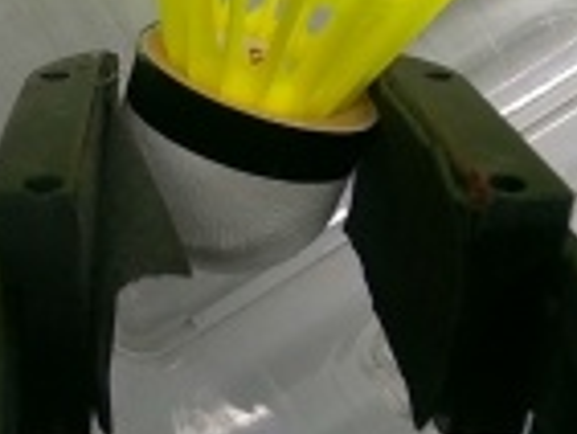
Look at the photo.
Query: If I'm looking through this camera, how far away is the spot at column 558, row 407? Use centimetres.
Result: about 8.1 cm
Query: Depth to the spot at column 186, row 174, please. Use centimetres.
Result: about 10.0 cm
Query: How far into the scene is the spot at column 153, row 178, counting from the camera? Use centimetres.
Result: about 10.2 cm
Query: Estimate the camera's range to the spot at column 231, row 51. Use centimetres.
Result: about 9.4 cm
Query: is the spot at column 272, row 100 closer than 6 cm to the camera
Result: no
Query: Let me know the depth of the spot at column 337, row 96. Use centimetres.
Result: about 10.0 cm
